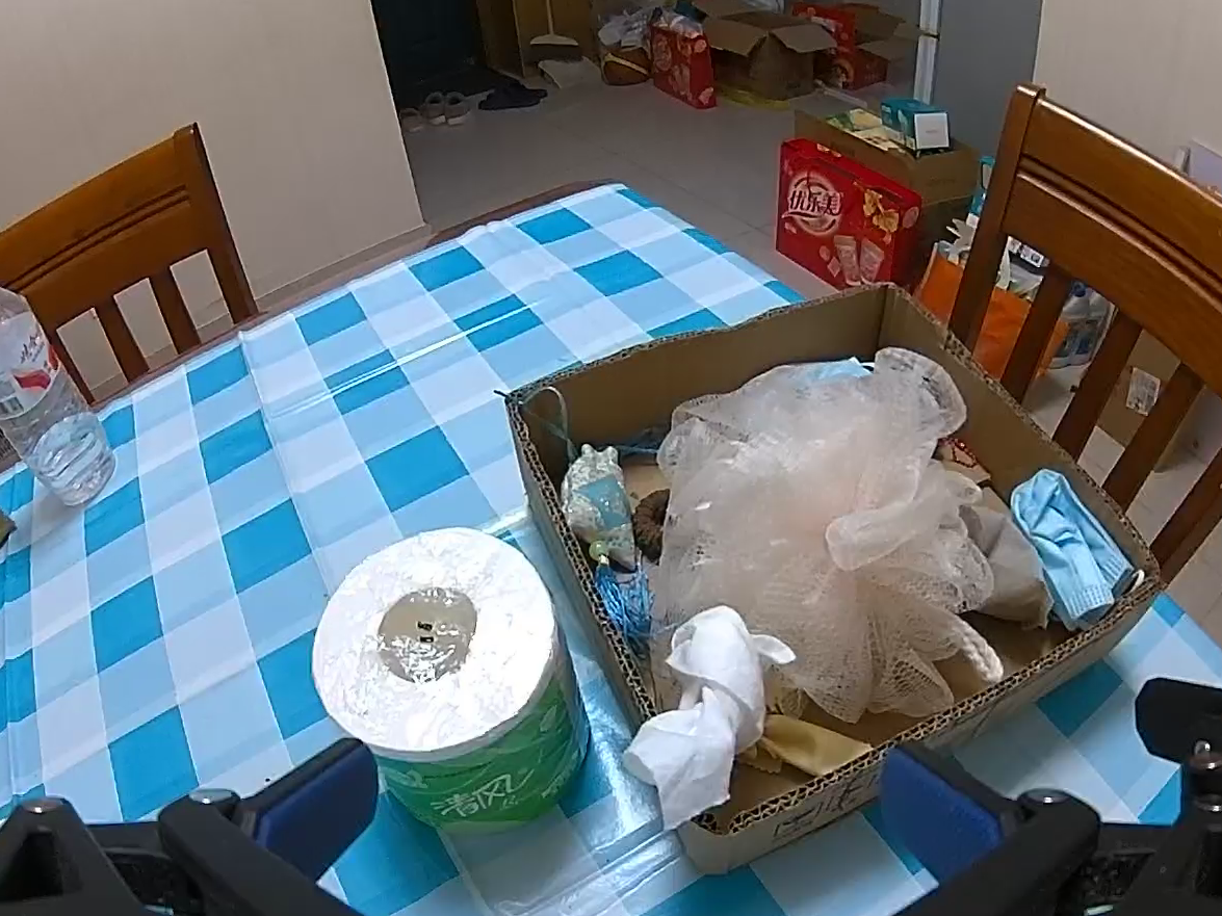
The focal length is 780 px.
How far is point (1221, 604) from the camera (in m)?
1.176
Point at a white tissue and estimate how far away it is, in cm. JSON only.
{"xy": [681, 749], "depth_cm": 24.1}
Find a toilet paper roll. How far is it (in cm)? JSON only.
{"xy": [439, 646], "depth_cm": 27.6}
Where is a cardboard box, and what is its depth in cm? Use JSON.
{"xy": [762, 50], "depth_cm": 250.0}
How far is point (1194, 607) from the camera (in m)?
1.183
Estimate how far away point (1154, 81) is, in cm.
107.4
